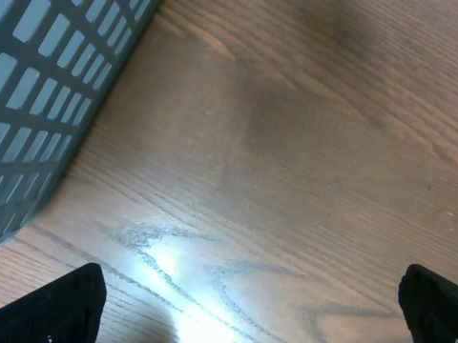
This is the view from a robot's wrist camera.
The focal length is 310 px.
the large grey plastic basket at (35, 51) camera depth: 176 millimeters.
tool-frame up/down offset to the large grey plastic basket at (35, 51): Up by 57 millimeters.
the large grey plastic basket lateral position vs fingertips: Left by 123 millimeters.
